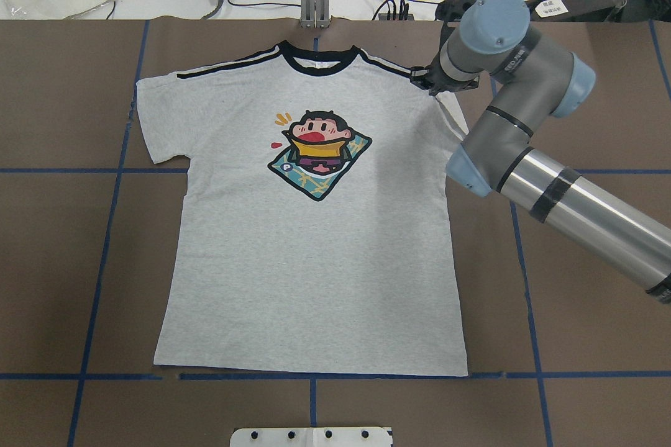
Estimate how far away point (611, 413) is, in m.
0.743
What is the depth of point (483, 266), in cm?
83.1
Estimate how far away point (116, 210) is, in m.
0.860
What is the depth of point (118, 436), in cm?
71.9
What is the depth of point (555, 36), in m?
1.029
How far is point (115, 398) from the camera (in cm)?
73.9
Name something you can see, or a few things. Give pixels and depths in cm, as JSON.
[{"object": "aluminium frame post", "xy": [314, 13], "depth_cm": 99.2}]
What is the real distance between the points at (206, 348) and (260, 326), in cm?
9.9
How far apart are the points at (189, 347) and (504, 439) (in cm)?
56.0
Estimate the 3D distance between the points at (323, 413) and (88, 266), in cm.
51.2
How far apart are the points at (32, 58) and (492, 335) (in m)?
1.144
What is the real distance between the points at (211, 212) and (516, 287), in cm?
60.5
